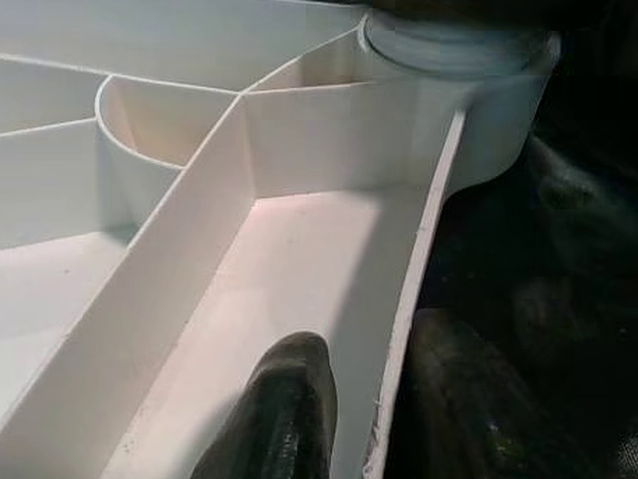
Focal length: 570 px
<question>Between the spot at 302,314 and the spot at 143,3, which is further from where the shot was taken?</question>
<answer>the spot at 143,3</answer>
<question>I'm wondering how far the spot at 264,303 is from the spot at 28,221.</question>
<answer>about 7.4 cm</answer>
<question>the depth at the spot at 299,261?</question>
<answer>about 15.7 cm</answer>
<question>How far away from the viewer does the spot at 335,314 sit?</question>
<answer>about 13.9 cm</answer>
